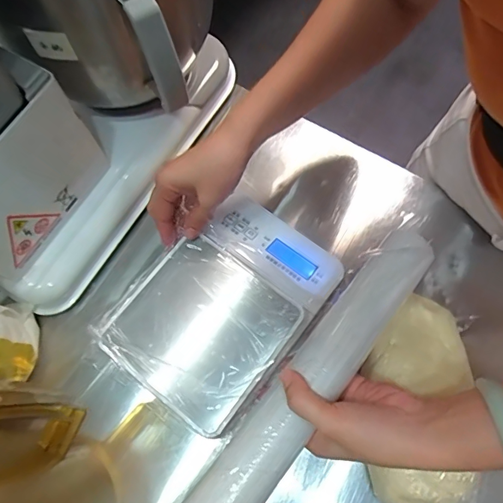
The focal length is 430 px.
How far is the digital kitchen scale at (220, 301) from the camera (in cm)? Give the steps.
Edge pixels: (290, 226), (148, 390)
Real size ≈ 21.5 cm
Apparent size = √((290 - 148)² + (390 - 226)²) = 217 px
Depth = focal length · real size / apparent size = 430 · 21.5 / 217 = 42.6 cm
